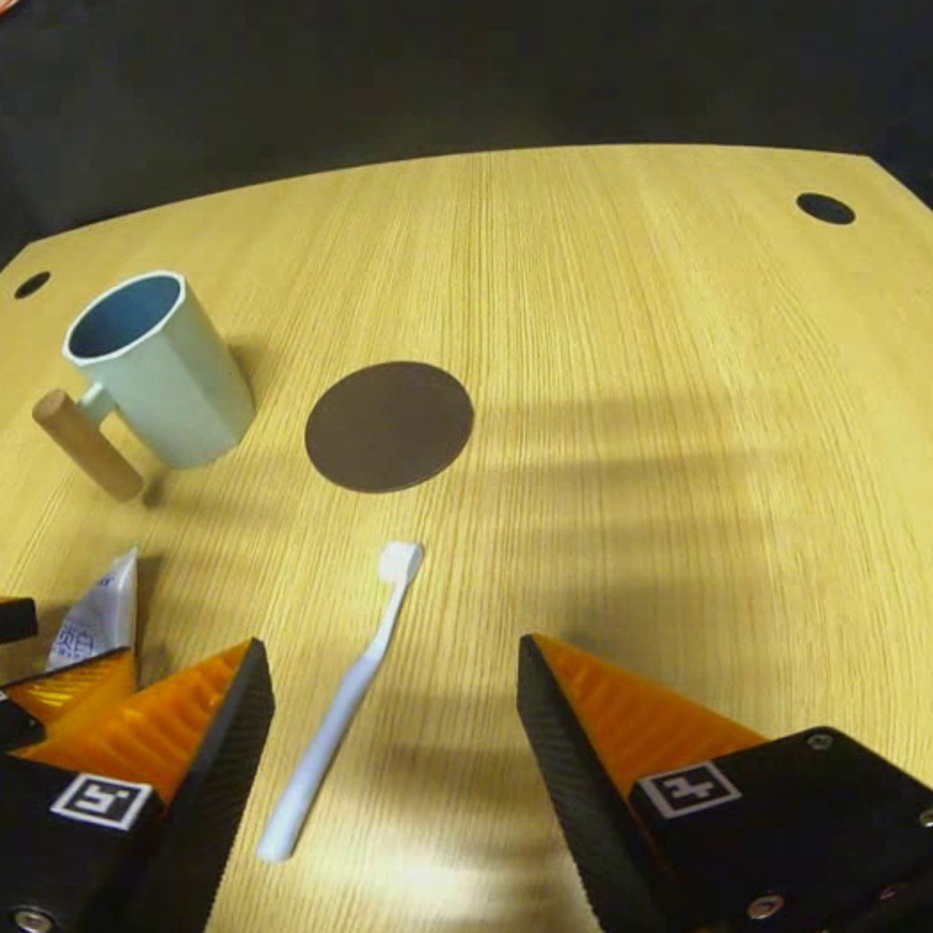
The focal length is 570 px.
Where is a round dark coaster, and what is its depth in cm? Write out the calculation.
Position in the image: (389, 426)
Opposite edges: (306, 448), (472, 406)
Size in pixels = √((472 − 306)² + (448 − 406)²) = 171 px
Actual size ≈ 9.5 cm
Depth = focal length × actual size ÷ size in pixels = 570 × 9.5 ÷ 171 = 31.7 cm
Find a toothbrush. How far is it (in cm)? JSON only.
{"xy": [342, 707], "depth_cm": 20.6}
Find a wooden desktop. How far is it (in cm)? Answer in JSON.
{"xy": [748, 458], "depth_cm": 24.1}
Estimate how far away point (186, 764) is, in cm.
7.9
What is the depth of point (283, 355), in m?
0.38
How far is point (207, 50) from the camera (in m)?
0.44
